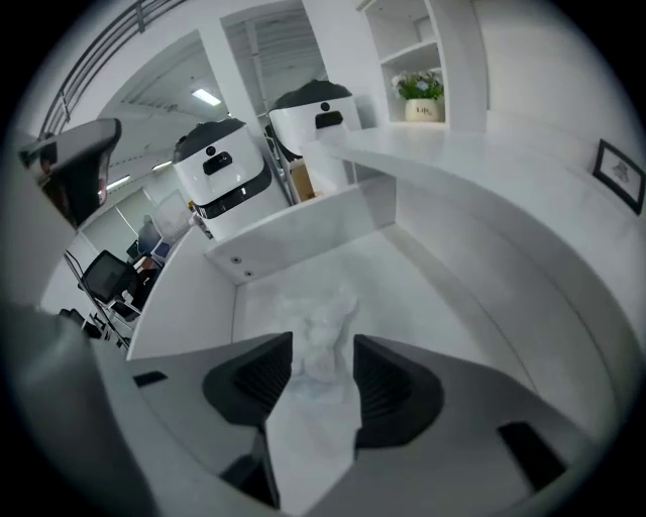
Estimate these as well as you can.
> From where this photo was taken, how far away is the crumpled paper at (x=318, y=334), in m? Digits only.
0.140
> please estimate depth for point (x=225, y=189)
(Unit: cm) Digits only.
73.8
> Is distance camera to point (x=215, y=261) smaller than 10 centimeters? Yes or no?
no
